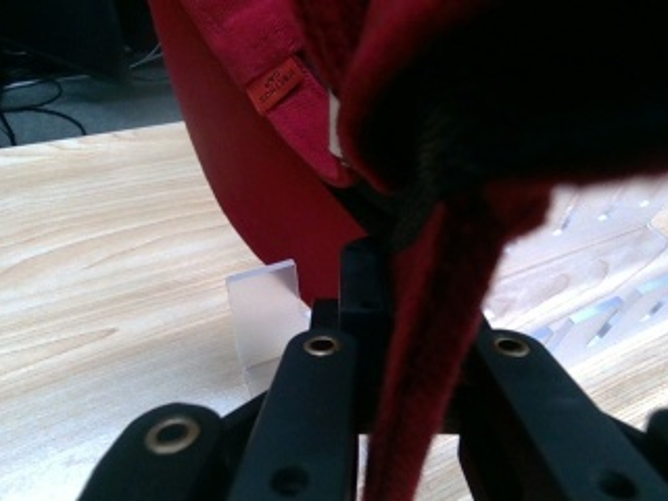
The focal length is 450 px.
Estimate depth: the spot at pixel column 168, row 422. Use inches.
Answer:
2.3 inches.
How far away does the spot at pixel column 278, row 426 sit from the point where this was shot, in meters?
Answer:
0.057 meters.
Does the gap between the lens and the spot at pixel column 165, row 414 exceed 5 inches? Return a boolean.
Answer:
False
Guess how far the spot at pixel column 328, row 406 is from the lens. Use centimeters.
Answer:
6.1 centimeters.
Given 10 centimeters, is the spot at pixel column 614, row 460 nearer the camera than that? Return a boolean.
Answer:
True
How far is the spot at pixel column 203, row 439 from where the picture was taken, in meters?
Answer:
0.057 meters.
